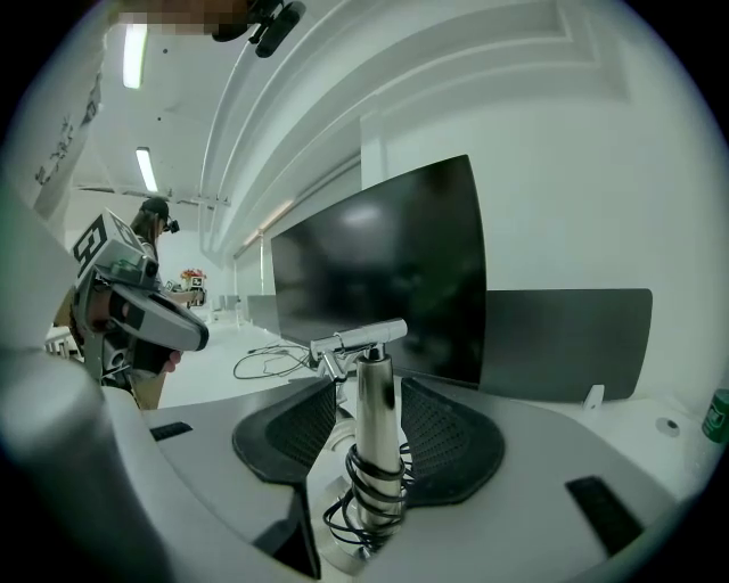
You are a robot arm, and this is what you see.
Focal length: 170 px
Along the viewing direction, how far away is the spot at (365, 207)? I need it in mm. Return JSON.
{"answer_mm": 306}
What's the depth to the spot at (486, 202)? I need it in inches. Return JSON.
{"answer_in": 13.7}
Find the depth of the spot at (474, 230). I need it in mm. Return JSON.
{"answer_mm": 204}
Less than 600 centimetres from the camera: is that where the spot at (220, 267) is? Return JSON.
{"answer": true}
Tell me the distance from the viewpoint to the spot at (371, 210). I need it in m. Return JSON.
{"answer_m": 0.298}
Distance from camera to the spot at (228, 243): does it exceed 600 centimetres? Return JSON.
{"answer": false}
